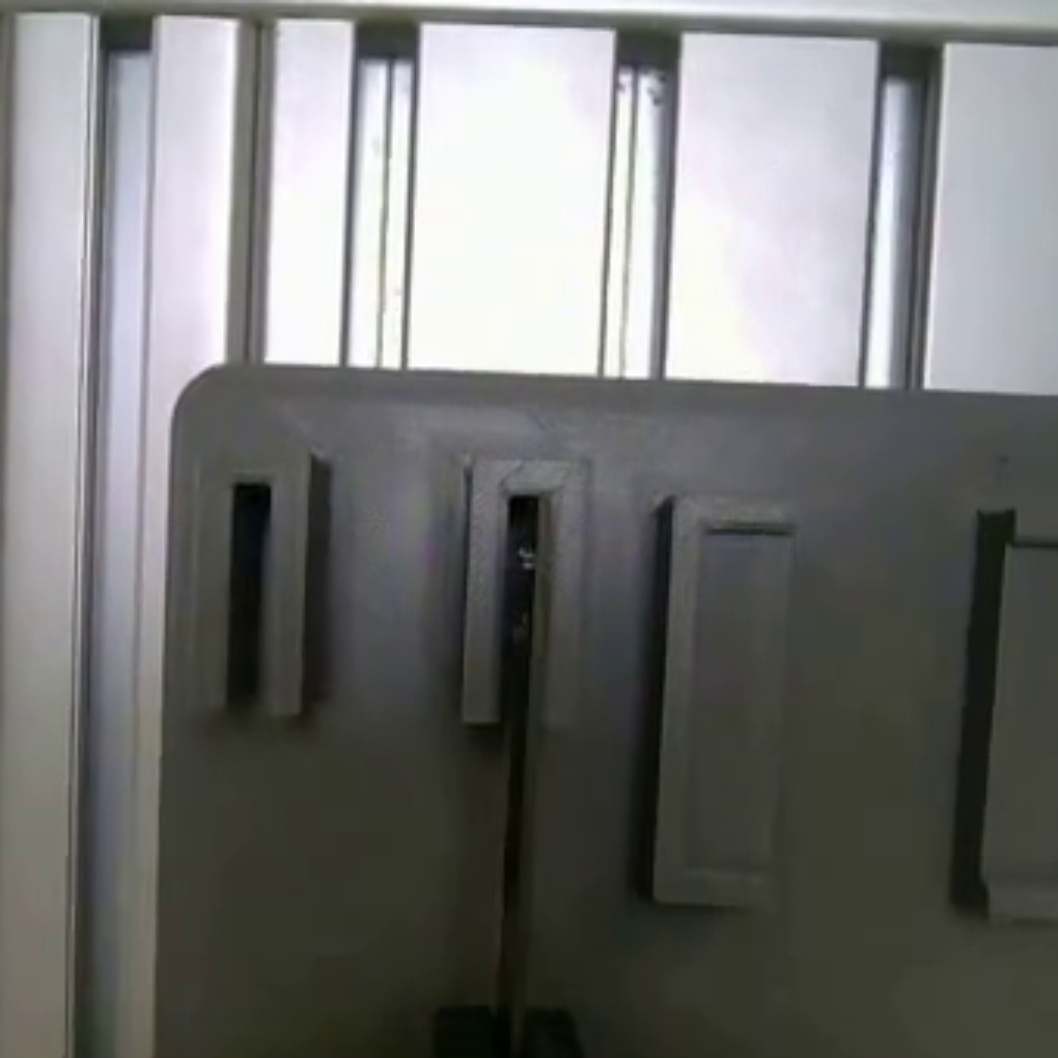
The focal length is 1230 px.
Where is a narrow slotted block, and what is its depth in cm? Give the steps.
Location: (729, 586)
Edge pixels: (715, 902), (730, 501)
Apparent size = sqrt((730 - 715)^2 + (902 - 501)^2) = 401 px
Physical size: about 5.7 cm
Depth = focal length * physical size / apparent size = 1230 * 5.7 / 401 = 17.5 cm
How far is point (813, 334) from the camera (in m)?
0.185
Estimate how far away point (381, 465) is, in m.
0.180
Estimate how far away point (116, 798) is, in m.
0.194
